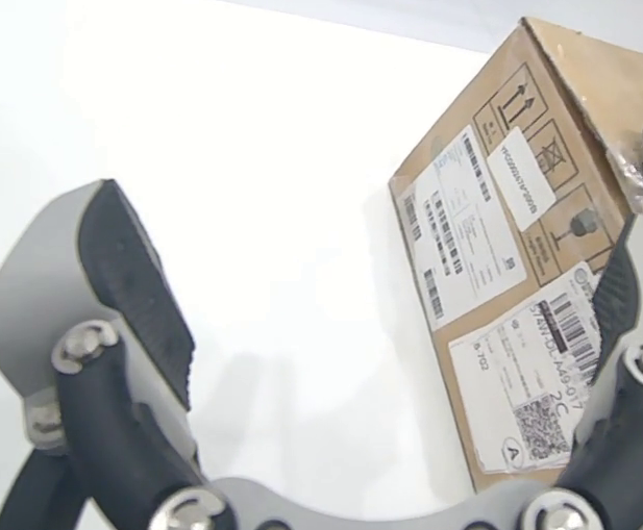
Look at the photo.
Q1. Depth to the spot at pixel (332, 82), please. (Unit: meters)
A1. 0.404 m

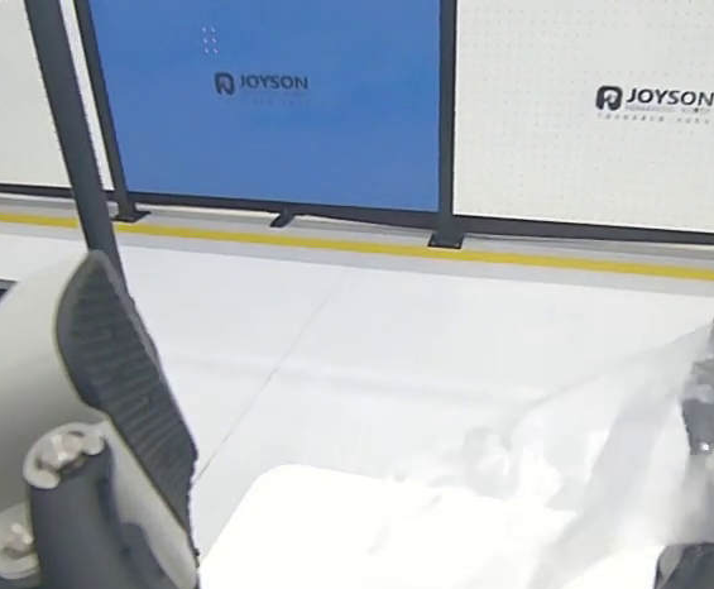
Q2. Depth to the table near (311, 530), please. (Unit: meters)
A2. 0.471 m

